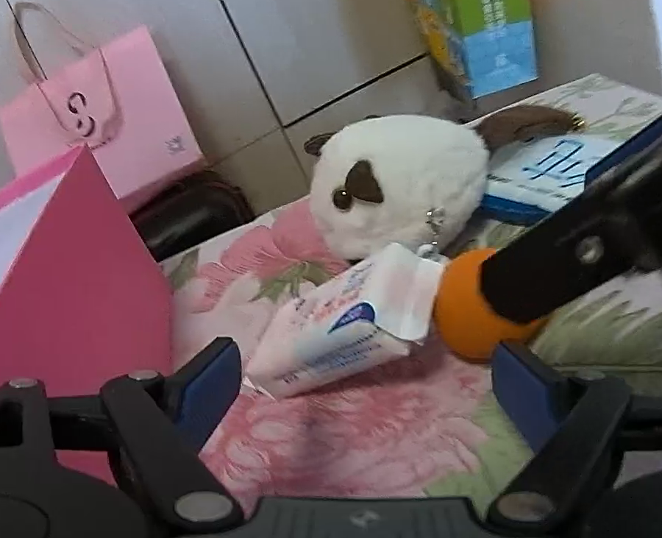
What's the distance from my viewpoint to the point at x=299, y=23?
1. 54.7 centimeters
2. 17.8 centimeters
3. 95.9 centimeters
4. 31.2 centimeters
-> 3.
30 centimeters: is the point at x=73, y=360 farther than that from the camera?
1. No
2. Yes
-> 1.
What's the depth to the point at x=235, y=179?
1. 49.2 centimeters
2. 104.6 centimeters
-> 2.
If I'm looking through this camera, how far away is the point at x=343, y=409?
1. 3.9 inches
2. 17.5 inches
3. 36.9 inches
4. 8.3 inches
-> 4.
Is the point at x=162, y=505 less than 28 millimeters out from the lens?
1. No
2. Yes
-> 1.
